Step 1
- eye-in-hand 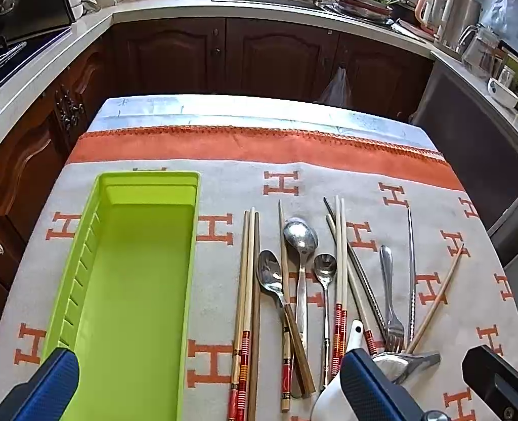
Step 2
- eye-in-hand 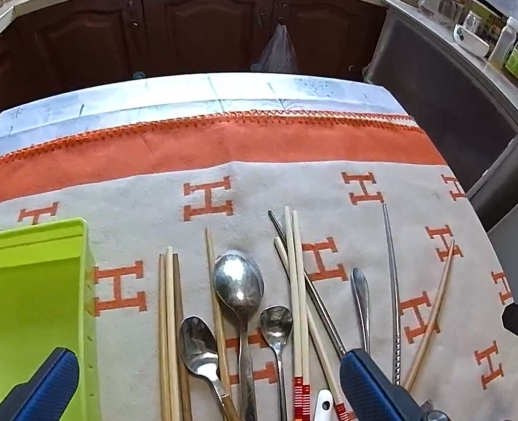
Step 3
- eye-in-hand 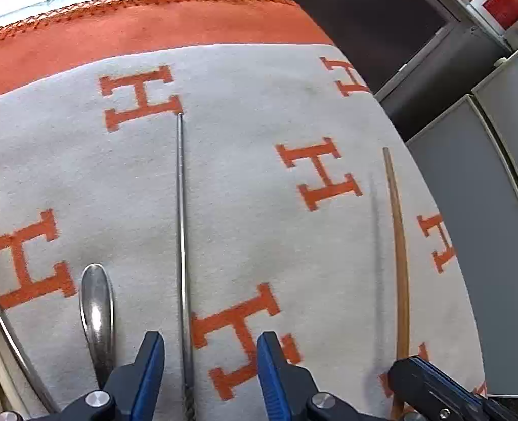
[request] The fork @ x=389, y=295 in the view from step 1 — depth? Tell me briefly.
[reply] I'd say 31.2 cm.
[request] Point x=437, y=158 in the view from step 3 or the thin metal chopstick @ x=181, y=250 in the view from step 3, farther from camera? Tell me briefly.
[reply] Point x=437, y=158 in the view from step 3, I'd say.
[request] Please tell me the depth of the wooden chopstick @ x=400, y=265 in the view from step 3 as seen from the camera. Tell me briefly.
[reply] I'd say 17.7 cm.
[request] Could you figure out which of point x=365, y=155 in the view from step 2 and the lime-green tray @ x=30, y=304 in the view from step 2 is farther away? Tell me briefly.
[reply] Point x=365, y=155 in the view from step 2, it's more distant.
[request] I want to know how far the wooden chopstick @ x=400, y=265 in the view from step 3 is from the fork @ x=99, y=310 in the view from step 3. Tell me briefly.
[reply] My estimate is 16.9 cm.
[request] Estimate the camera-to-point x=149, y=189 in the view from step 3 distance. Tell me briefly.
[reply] I'd say 14.8 cm.
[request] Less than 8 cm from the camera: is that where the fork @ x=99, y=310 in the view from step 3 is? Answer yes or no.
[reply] no
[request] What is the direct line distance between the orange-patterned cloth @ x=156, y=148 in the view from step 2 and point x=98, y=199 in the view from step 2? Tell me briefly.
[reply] I'd say 8.7 cm.
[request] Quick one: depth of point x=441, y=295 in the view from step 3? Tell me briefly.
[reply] Its depth is about 19.3 cm.
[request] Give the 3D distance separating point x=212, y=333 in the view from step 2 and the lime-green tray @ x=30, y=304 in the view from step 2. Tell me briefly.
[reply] roughly 15.7 cm
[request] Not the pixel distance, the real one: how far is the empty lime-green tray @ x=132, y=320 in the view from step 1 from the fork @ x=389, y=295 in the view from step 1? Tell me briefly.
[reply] ~26.8 cm
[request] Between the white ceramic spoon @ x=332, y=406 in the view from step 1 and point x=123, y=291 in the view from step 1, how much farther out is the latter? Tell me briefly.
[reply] Point x=123, y=291 in the view from step 1 is 5.6 cm farther back.
